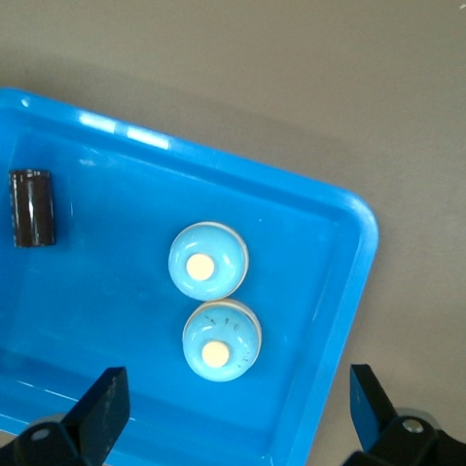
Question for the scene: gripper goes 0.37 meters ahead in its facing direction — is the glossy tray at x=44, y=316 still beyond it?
no

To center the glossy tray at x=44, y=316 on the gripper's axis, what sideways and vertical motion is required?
0.178 meters left, 0.029 meters down

